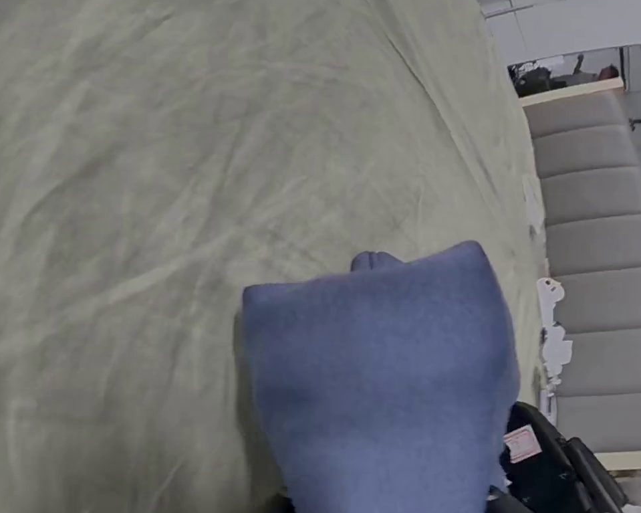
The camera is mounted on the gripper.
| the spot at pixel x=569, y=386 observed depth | 76.7 cm. |
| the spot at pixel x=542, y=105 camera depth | 107.3 cm. |
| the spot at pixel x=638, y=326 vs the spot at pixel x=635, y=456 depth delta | 12.0 cm. |
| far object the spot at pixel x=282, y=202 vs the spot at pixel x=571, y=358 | The spot at pixel x=571, y=358. |
